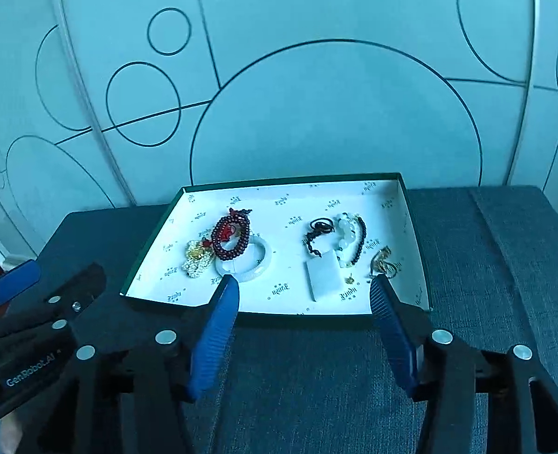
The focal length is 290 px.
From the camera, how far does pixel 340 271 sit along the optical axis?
30.7 cm

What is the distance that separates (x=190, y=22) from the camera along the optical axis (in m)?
0.297

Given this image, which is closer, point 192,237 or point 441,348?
point 441,348

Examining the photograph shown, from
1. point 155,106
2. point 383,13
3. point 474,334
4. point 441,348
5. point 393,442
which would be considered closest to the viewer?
point 441,348

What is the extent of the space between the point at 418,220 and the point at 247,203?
0.803 ft

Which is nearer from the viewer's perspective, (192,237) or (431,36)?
(431,36)

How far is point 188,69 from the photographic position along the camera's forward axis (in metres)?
0.346

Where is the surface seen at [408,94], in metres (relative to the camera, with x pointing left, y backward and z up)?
(-0.172, -0.328, 0.178)

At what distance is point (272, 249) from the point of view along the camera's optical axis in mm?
353

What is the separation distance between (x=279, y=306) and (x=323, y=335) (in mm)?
58

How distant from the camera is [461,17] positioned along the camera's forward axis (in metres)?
0.234

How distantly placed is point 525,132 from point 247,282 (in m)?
0.485

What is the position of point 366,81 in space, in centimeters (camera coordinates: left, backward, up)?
(-11.2, -32.7, 19.0)

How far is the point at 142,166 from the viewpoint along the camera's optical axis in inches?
18.78

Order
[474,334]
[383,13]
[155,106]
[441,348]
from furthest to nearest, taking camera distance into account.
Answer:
[155,106] > [383,13] > [474,334] > [441,348]

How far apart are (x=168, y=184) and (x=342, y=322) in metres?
0.397

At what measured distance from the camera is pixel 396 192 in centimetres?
37.0

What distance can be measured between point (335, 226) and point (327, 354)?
168mm

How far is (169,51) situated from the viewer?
0.328m

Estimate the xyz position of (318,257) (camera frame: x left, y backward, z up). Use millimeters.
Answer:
(-45, -323, -35)

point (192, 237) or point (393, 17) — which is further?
point (192, 237)

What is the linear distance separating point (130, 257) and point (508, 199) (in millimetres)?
579

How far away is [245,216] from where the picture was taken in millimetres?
374
